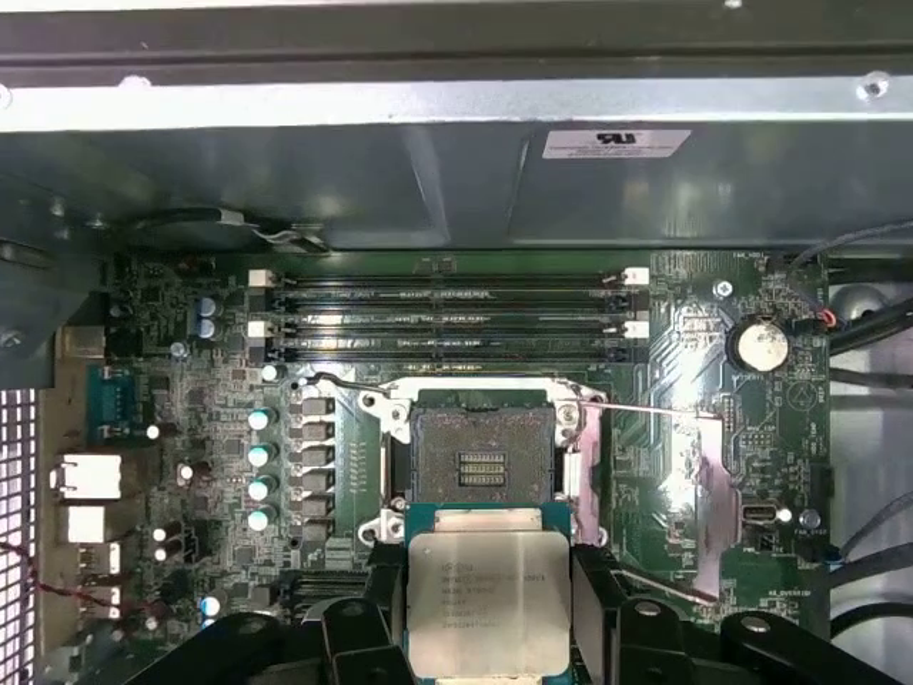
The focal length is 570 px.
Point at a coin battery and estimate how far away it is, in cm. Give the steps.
Pixel: (755, 346)
Opposite edges: (728, 346), (789, 346)
Size in pixels = 789 − 728 = 61 px
True size ≈ 2.4 cm
Distance = focal length × true size / size in pixels = 570 × 2.4 / 61 = 22.4 cm
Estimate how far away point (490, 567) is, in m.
0.15
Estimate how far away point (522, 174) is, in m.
0.15
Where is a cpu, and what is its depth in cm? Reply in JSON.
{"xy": [488, 602], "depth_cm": 15.0}
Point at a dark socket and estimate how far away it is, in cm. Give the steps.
Pixel: (482, 454)
Opposite edges: (414, 455), (552, 455)
Size in pixels = 552 − 414 = 138 px
True size ≈ 5.7 cm
Distance = focal length × true size / size in pixels = 570 × 5.7 / 138 = 23.5 cm
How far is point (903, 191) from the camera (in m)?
0.16
